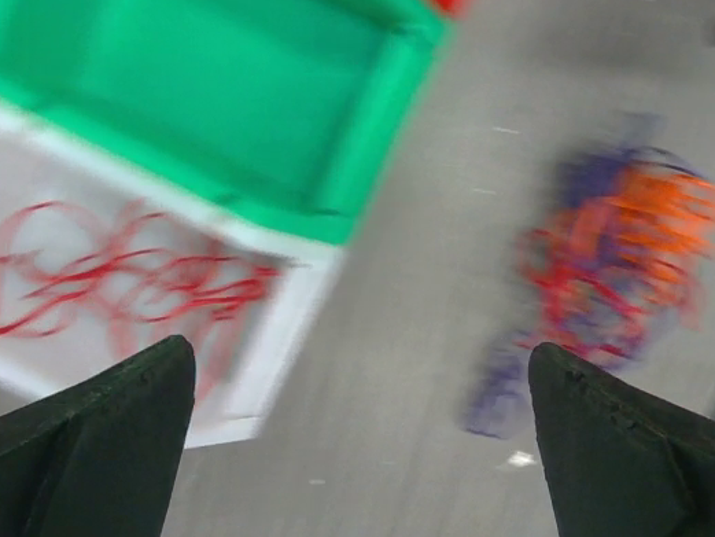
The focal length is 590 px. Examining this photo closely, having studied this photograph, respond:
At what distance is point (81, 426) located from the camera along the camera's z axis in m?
0.091

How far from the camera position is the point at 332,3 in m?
0.309

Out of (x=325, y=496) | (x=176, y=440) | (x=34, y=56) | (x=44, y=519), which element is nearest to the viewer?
(x=44, y=519)

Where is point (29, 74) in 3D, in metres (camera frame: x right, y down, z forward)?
(-0.152, -0.089, 0.276)

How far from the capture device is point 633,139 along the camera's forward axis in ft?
1.053

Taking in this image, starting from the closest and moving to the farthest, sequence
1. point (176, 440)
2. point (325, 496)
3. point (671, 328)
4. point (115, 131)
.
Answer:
1. point (176, 440)
2. point (115, 131)
3. point (671, 328)
4. point (325, 496)

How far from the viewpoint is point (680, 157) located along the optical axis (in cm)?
32.2

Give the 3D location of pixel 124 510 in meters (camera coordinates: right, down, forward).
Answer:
(-0.042, 0.043, 0.106)

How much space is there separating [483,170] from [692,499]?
27.0 centimetres

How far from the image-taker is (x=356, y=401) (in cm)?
35.8

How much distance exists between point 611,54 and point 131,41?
0.255 m

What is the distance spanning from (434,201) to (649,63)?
135mm

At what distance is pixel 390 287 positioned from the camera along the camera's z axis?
13.49 inches

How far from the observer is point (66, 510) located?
86mm

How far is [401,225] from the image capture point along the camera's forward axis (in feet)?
1.099

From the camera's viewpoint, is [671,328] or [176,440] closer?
[176,440]

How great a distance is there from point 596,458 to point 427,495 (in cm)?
28.8

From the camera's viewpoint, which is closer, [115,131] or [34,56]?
[115,131]

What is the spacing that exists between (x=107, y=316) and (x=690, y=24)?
350 mm

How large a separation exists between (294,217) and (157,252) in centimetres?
10.7

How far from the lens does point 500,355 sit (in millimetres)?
349

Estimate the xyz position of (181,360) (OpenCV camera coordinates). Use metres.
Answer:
(-0.041, 0.021, 0.138)

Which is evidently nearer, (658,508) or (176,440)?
(658,508)
